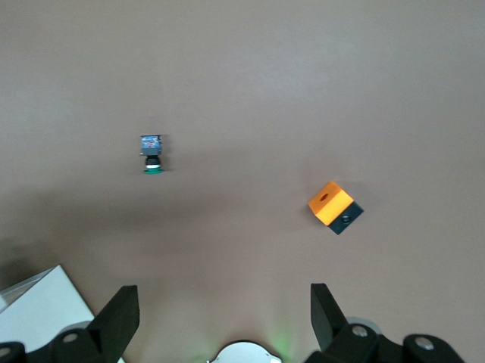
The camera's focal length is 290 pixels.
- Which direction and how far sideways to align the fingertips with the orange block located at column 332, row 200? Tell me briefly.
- 183mm to the right.
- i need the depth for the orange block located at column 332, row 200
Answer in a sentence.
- It's roughly 563mm from the lens.
